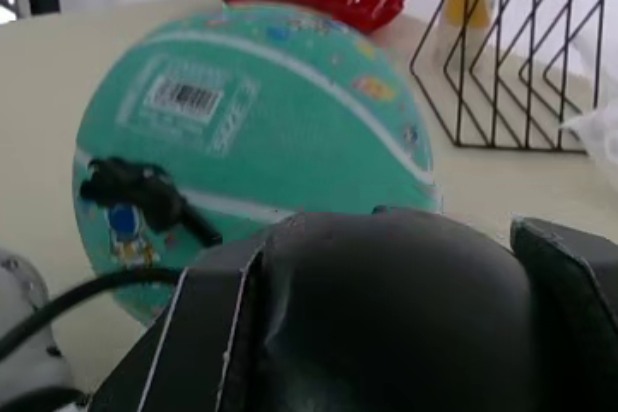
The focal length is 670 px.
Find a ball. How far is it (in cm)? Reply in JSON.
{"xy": [269, 110], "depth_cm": 25.4}
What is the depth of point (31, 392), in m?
0.22
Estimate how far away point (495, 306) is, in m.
0.07
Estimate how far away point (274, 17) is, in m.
0.28
